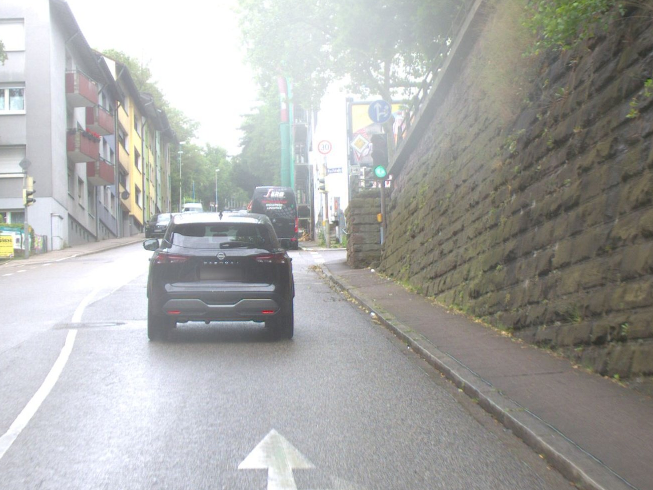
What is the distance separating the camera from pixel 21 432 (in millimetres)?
12570

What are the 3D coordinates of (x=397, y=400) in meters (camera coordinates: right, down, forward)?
(0.60, 1.32, 14.65)

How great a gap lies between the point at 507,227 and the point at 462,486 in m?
13.0

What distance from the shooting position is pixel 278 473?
10.5 metres

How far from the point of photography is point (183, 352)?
66.4 feet

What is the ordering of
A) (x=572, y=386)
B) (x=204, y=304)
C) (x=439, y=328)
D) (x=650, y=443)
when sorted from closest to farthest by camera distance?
(x=650, y=443) < (x=572, y=386) < (x=204, y=304) < (x=439, y=328)

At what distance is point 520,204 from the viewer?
21.8 metres

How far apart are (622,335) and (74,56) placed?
216 feet

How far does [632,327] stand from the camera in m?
14.2

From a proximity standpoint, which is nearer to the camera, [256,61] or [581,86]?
[581,86]

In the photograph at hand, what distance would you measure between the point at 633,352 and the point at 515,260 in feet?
24.3

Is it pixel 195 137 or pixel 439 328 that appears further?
pixel 439 328

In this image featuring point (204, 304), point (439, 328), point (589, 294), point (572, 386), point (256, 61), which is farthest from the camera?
point (256, 61)

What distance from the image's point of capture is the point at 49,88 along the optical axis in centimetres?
7543

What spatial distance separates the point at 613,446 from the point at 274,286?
9.83 meters

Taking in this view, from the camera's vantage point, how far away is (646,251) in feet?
47.8

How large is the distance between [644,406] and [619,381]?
1583 millimetres

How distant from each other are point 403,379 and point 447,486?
653 centimetres

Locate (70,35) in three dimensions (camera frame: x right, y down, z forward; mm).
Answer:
(-11637, -9431, 77515)

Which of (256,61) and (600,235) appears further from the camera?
(256,61)

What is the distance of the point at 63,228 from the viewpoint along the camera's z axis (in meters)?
75.0

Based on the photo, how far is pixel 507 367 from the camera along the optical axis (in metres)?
16.4

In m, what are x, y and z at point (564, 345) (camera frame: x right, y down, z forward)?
(2.38, 1.00, 17.25)
